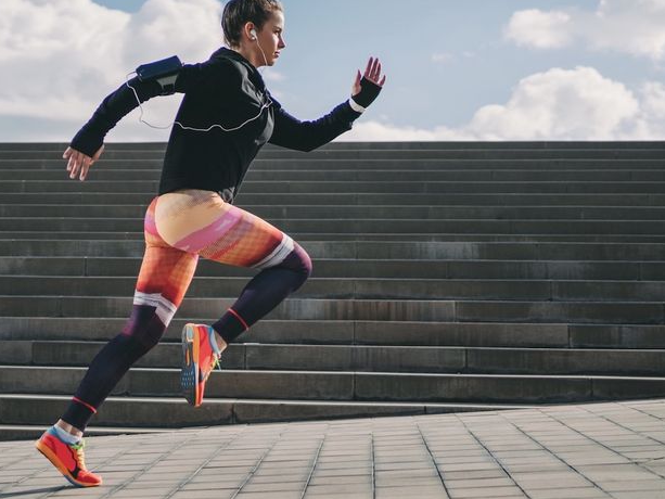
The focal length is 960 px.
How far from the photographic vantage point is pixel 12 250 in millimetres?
9088

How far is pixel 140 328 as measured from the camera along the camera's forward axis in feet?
11.8

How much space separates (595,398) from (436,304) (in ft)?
4.90

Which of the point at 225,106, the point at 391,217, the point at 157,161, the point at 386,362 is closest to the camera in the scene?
the point at 225,106

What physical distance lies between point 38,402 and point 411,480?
3.41 m

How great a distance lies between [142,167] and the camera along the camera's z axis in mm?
12606

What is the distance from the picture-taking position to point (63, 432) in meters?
3.59

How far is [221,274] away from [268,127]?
15.6ft

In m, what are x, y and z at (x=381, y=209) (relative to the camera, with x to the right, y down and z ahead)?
(0.54, -0.45, 10.93)

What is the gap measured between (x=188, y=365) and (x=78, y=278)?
4883 millimetres

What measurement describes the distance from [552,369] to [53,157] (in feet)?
27.5

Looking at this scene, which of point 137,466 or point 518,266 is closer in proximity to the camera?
point 137,466

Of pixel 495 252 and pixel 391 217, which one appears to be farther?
pixel 391 217

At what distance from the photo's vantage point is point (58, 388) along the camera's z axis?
655 centimetres

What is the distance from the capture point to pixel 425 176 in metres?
12.5

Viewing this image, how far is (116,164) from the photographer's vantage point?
1274cm

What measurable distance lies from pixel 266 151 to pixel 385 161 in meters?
1.73

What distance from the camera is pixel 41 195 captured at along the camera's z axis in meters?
11.3

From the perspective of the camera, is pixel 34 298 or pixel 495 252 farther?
pixel 495 252

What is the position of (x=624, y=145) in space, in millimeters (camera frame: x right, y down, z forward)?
(3988, -1442, 13796)

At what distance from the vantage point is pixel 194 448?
4.88 m

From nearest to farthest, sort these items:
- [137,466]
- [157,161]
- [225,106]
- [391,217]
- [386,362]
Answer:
[225,106], [137,466], [386,362], [391,217], [157,161]

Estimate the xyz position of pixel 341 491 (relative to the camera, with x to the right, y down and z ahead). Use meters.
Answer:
(0.03, 0.85, 3.46)
